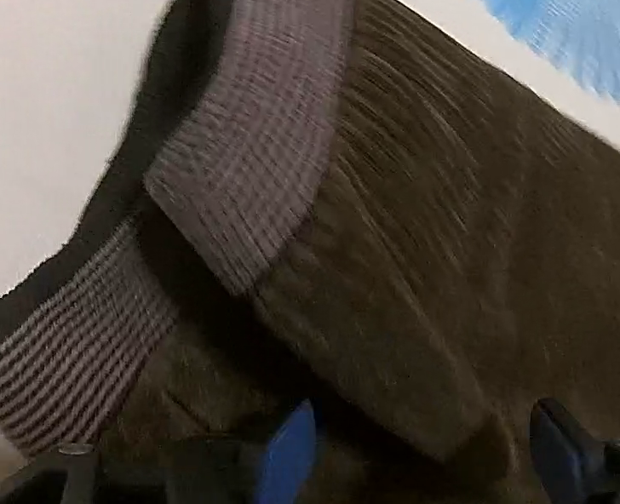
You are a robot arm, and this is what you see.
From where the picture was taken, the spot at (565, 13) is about 307 millimetres away.
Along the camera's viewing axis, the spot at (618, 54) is 318 millimetres out.
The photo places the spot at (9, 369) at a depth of 129 millimetres.
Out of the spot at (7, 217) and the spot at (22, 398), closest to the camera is the spot at (22, 398).
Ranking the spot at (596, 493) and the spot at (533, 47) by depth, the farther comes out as the spot at (533, 47).
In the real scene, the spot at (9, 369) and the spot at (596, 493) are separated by 120 millimetres, point to point.
